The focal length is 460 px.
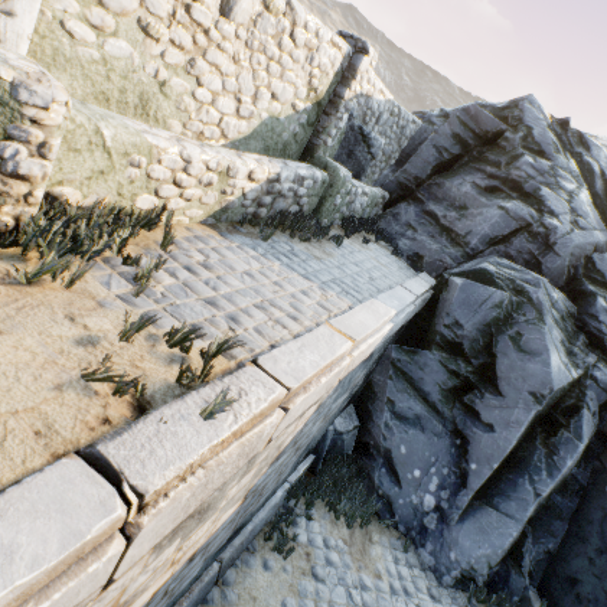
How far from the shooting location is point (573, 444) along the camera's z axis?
24.2 ft

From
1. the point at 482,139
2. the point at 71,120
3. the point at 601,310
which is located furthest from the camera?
the point at 482,139

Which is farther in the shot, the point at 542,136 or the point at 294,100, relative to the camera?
the point at 542,136

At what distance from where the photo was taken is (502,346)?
7899 mm

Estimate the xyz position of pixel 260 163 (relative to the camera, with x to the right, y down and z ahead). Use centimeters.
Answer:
(-56, -191, 630)

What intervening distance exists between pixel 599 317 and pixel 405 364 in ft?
12.5

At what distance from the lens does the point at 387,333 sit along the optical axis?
6.12 meters

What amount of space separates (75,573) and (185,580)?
3.09m

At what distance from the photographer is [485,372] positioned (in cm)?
810

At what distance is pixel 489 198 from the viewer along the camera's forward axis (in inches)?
380

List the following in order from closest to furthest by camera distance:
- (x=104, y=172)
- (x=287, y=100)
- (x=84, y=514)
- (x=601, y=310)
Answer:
(x=84, y=514), (x=104, y=172), (x=287, y=100), (x=601, y=310)

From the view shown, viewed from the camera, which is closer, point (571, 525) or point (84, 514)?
point (84, 514)

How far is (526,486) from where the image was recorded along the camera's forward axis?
24.2 ft

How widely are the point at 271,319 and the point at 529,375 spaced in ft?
17.2

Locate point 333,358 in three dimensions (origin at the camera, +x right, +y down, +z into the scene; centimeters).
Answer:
(29, 48, 415)

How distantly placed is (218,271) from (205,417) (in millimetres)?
2384

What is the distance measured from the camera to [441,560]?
7.31 m

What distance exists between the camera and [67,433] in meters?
2.40

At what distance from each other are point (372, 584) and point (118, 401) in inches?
219

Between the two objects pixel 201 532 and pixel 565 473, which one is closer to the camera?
pixel 201 532

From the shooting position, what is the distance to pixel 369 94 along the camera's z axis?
945 centimetres

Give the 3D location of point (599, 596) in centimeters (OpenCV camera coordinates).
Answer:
(438, 432, 654)

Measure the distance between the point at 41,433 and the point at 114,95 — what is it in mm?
3728
